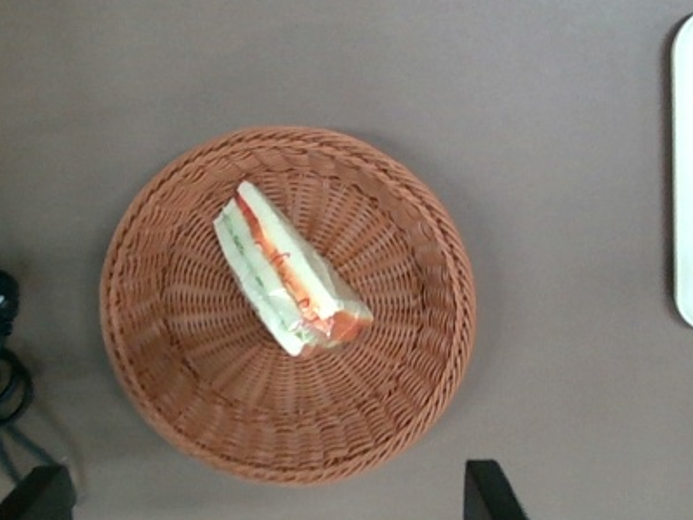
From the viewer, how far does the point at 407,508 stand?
0.63 metres

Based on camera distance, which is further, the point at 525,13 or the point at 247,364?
the point at 247,364

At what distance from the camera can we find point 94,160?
55.2 centimetres

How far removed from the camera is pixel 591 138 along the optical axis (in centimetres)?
54.0

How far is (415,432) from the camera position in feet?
1.79

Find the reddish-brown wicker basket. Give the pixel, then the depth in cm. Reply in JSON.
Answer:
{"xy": [162, 378], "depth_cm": 56.2}

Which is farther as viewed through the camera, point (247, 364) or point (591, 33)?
point (247, 364)

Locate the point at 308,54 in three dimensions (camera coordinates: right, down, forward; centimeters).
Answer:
(-3.0, -16.2, 52.8)

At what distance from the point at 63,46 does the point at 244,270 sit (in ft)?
0.77

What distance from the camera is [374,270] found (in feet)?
1.82

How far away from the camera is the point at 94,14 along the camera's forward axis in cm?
52.4

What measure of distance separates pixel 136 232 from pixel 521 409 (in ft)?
1.19

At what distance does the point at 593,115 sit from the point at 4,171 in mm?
482

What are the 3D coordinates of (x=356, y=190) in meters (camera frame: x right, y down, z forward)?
(0.008, -0.056, 0.540)

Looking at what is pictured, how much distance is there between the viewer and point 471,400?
59.9cm

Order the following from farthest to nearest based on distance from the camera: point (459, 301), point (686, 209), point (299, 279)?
1. point (686, 209)
2. point (459, 301)
3. point (299, 279)

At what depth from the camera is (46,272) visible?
0.57 metres

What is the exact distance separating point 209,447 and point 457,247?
0.26m
